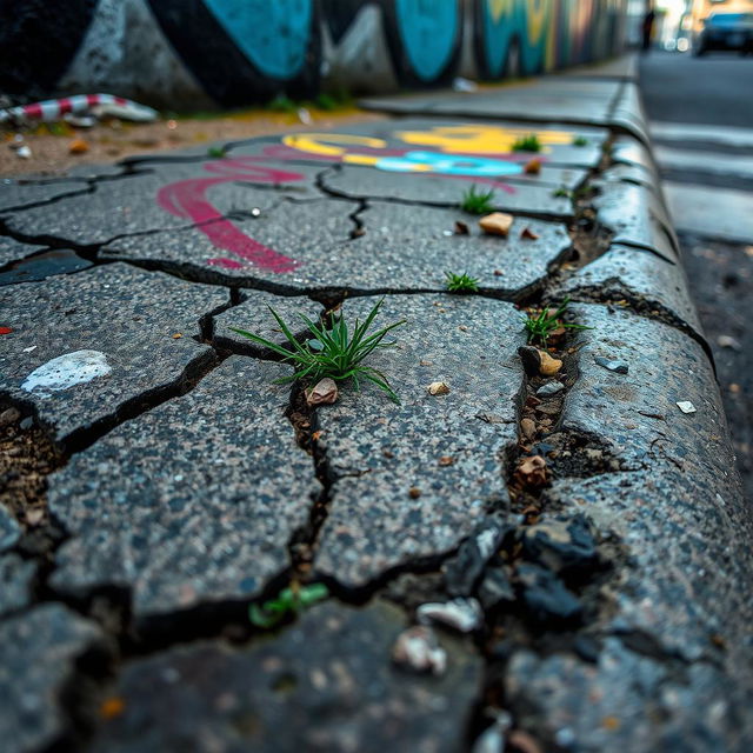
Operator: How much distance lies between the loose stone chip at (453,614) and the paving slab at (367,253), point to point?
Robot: 51.3 centimetres
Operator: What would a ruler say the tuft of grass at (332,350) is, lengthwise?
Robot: 13.5 centimetres
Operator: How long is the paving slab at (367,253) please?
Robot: 52.5 centimetres
